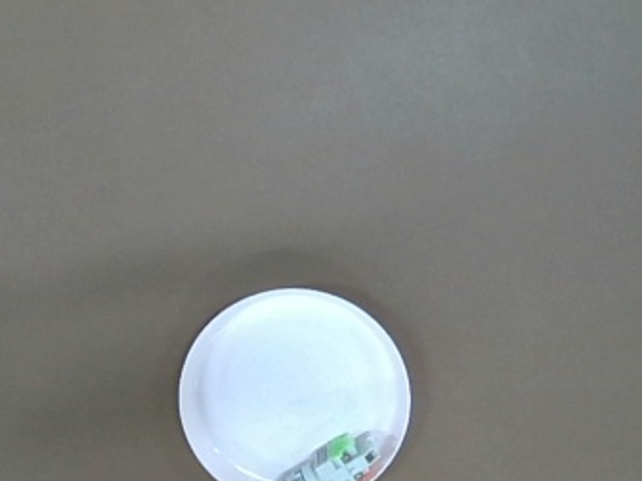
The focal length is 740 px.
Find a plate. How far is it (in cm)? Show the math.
Location: (293, 369)
Edge pixels: (180, 398), (409, 398)
Span in the image = 409 − 180 = 229 px
True span ≈ 18.4 cm
Depth = focal length × true span / span in the image = 740 × 18.4 / 229 = 59.5 cm
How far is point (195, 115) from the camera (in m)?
0.574
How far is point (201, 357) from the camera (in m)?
0.596
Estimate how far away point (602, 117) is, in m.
0.559
